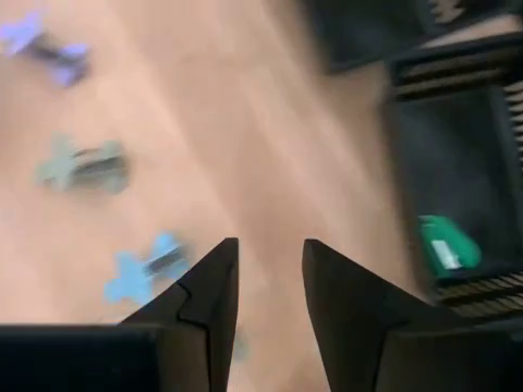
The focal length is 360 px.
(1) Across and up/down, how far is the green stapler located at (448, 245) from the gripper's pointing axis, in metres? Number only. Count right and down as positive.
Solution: (+0.124, +0.055)
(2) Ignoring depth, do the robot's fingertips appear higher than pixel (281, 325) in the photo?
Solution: yes
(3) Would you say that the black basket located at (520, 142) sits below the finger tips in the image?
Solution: no
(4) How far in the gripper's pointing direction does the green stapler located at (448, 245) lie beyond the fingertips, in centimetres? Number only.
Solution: 10.7
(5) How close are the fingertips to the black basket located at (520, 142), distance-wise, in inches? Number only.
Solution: 8.7
